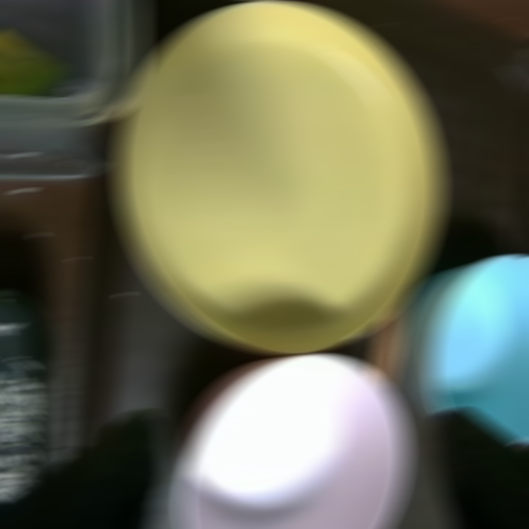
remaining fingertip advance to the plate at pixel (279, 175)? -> About 194 millimetres along the axis.
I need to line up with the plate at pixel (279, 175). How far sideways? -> Roughly 9 millimetres to the left.
